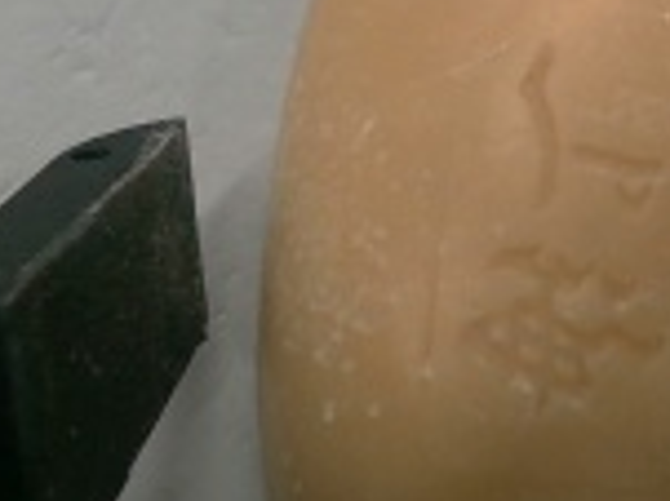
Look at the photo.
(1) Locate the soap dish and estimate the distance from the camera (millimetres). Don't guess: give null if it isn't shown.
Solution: null
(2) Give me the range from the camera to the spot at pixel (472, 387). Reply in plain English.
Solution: Roughly 80 millimeters.
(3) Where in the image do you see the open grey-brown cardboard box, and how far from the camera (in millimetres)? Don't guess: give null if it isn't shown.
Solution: null
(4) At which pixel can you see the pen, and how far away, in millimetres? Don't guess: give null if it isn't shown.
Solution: null
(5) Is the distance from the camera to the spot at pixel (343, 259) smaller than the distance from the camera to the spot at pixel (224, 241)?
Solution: Yes
